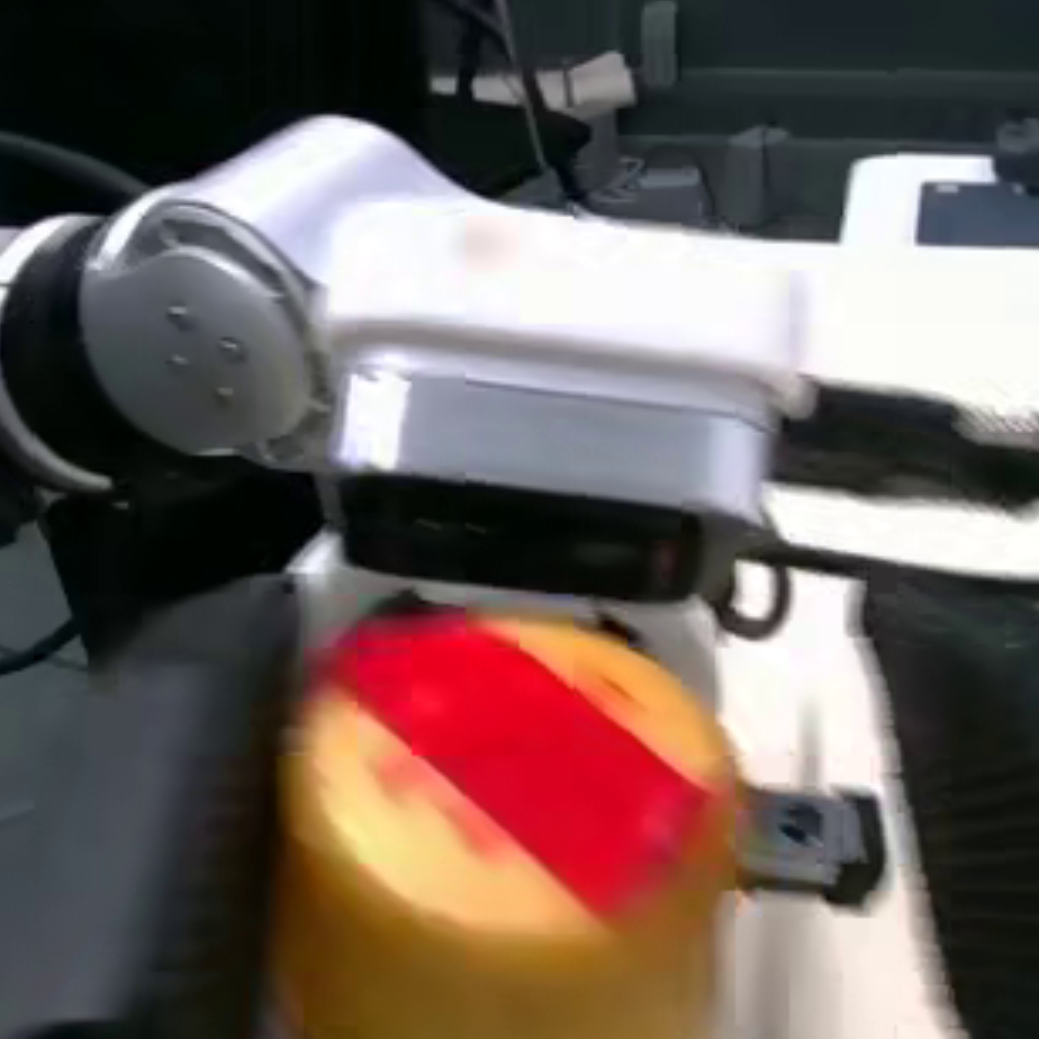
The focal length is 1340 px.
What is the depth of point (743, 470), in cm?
13.0
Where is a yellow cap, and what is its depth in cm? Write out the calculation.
Position in the image: (514, 797)
Edges: (283, 866), (720, 900)
Apparent size = √((720 − 283)² + (900 − 866)²) = 438 px
Physical size ≈ 2.8 cm
Distance = focal length × physical size / apparent size = 1340 × 2.8 / 438 = 8.6 cm
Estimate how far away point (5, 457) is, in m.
0.310
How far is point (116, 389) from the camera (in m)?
0.281
